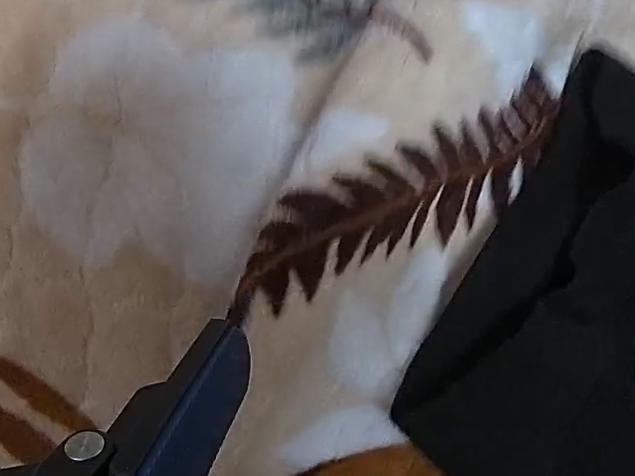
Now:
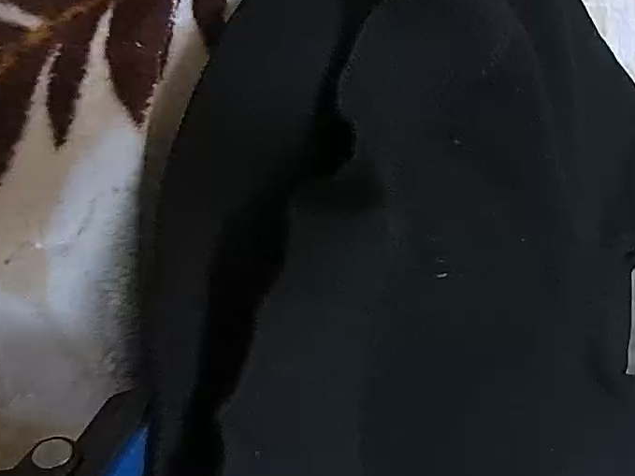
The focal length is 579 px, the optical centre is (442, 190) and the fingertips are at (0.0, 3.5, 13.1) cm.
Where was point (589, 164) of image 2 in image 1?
out of view
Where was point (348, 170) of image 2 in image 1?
[568, 291]
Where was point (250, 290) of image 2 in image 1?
[485, 349]
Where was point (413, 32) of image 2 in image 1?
[623, 216]
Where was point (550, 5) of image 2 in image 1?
out of view
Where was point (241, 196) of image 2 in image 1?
[504, 299]
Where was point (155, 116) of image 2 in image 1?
[462, 251]
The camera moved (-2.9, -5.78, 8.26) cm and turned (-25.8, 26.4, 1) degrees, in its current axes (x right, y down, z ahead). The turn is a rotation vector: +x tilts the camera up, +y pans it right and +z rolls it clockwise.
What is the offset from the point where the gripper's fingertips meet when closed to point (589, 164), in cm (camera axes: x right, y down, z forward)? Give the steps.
In image 1: out of view, so can't triangulate
Depth by eye ≈ 27.5 cm
Right of the camera ≈ 7.2 cm
Down from the camera ≈ -1.3 cm
From the fingertips = (right, down, depth) - fingertips = (7.2, -1.3, 27.5) - (0.0, 3.5, 13.1) = (7.2, -4.8, 14.4) cm
Would the fingertips close on that exact spot? no
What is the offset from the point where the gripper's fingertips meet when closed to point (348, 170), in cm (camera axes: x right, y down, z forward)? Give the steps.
In image 1: (568, 291)
Lens distortion: small
Without the rotation = (568, 291) rotated by (25.8, -26.4, -1) degrees = (291, 20)
Disparity in y = 20 - 170 = -150 px
Pixels from centre = 20 - 190 = -170 px
Depth = (focal length · move down - pixels from centre · move ahead) / disparity = (579 · (-5.78) - (-170) · 8.26) / (-150) = (-3346.62 - (-1404.2)) / (-150) = -1942.42 / (-150) = 12.9 cm
Right of the camera = (x - centre x) · depth / focal length = (348 - 442) · 12.9 / 579 = -2.1 cm
Down from the camera = (y - centre y) · depth / focal length = (170 - 190) · 12.9 / 579 = -0.4 cm
From the fingertips = (right, down, depth) - fingertips = (-2.1, -0.4, 12.9) - (0.0, 3.5, 13.1) = (-2.1, -3.9, -0.2) cm
Would the fingertips close on that exact spot? no
